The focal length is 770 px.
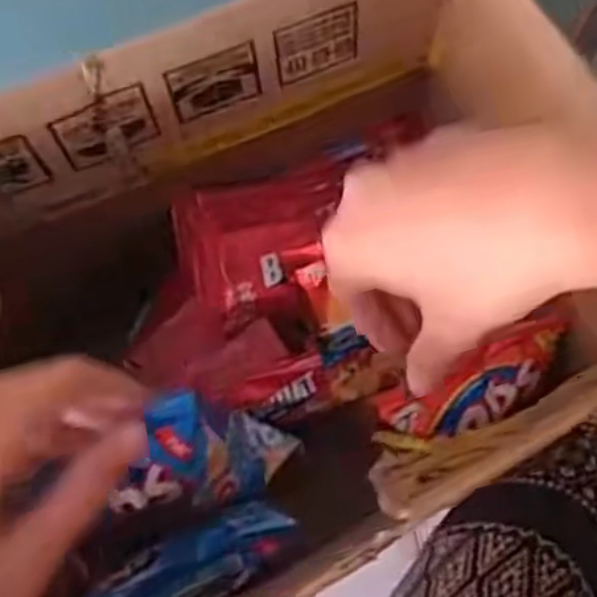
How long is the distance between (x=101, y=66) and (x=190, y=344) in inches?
9.42

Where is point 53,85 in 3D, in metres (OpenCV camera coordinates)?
(-0.108, -0.095, 0.339)

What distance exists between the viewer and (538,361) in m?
0.48

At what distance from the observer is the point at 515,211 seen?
23.7cm

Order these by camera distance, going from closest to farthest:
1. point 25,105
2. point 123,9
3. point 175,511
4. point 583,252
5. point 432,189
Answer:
point 583,252
point 432,189
point 25,105
point 175,511
point 123,9

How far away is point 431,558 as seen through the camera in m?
0.52

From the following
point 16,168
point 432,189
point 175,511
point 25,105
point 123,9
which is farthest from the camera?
point 123,9

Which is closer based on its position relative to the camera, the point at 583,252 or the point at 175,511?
the point at 583,252

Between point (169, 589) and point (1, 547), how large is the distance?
213 mm

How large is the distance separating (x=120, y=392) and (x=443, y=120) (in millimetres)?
280

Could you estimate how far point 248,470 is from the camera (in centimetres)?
47.3

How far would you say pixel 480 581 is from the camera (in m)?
0.49

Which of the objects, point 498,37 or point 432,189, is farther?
point 498,37

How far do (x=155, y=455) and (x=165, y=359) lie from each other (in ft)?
0.43

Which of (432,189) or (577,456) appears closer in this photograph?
(432,189)

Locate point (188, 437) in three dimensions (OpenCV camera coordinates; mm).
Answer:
(-53, 66, 404)

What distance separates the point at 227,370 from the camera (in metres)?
0.50

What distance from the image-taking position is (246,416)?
0.50 meters

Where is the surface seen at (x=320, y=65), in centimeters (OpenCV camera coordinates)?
(1.2, -12.7, 40.7)

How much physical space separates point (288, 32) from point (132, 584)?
302 millimetres

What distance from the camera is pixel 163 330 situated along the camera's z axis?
21.24 inches

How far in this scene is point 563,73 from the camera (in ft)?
1.07

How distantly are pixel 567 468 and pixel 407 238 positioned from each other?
12.25 inches
